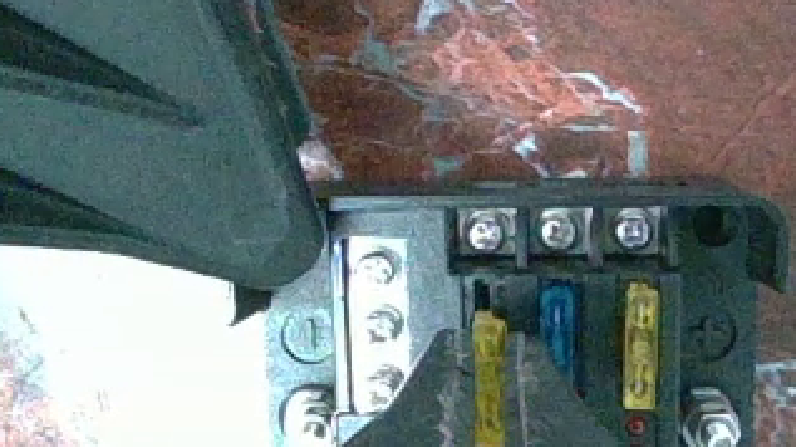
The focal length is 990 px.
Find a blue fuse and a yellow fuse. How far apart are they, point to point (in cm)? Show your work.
Blue fuse: at (558, 295), depth ~ 15.9 cm
Yellow fuse: at (641, 300), depth ~ 15.8 cm
Gap across the image ~ 1.3 cm
Depth gap = 15.9 - 15.8 = 0.1 cm
Total distance = sqrt(gap across the image**2 + depth gap**2) = sqrt(1.3**2 + 0.1**2) = 1.3 cm
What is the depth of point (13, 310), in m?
0.189
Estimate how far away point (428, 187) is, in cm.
17.3
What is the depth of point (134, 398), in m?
0.191
